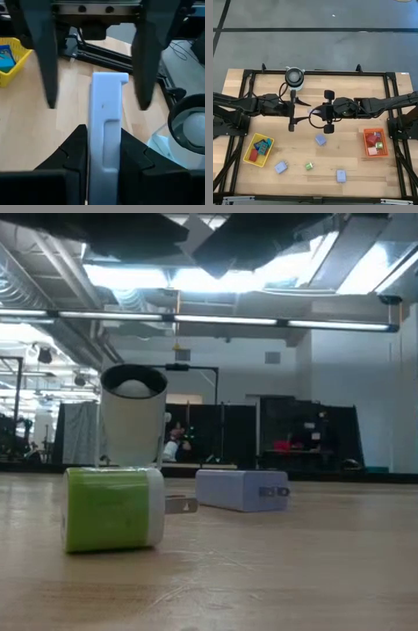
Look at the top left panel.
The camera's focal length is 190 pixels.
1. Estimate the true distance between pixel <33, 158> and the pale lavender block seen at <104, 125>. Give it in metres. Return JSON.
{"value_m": 0.275}
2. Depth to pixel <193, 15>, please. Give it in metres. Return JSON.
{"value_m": 0.136}
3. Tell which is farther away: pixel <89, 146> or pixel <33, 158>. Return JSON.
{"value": "pixel <33, 158>"}
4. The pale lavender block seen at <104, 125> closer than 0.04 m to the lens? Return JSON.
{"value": false}
